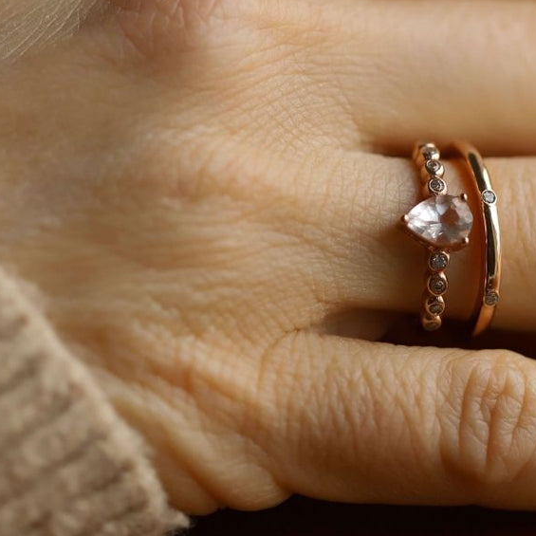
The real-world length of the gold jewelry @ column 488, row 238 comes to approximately 1.9 cm.
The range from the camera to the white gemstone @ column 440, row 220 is 16.6 cm.
